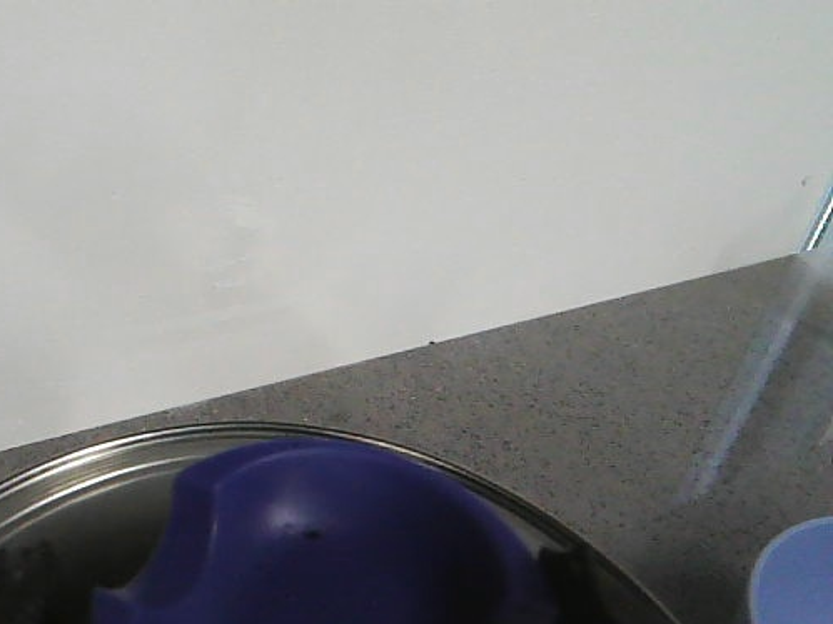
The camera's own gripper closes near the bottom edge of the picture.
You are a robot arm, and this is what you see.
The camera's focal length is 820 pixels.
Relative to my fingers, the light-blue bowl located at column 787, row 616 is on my right.
